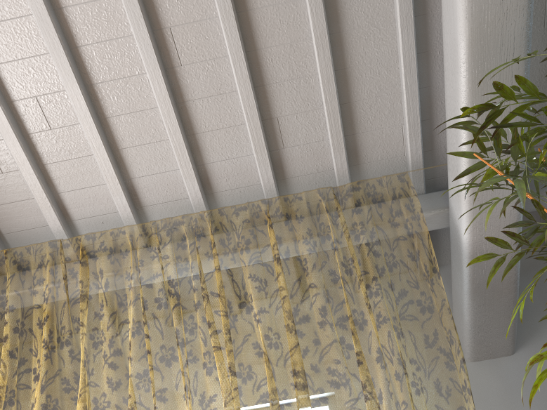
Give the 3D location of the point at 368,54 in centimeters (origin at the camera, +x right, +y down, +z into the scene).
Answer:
(49, -78, 322)

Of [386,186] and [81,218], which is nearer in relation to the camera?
[81,218]

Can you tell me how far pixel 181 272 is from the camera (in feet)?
38.9

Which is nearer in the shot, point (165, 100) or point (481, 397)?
point (165, 100)

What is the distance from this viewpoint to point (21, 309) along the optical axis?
12.0 metres

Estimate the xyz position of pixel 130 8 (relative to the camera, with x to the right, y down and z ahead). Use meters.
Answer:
(-0.68, -0.93, 2.94)

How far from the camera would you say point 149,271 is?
39.2ft

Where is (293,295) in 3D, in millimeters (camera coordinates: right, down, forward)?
(366, 1621, 11222)

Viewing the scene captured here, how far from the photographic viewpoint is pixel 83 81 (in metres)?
3.21

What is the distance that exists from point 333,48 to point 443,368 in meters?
7.62

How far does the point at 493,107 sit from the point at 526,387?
2.28m

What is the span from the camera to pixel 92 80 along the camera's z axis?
3.21 m

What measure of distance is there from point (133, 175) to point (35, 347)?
913cm

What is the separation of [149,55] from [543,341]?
9.41ft

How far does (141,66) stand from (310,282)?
7904 millimetres

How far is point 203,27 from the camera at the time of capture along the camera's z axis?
308cm

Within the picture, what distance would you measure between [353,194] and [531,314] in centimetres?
697

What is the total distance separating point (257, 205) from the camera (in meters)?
11.6

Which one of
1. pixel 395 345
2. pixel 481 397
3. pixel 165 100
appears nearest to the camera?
pixel 165 100

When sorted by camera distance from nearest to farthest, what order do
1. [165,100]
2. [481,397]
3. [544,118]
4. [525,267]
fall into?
[165,100], [544,118], [481,397], [525,267]

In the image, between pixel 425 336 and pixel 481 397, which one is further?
pixel 425 336

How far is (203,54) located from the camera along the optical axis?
316 cm

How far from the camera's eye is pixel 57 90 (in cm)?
324
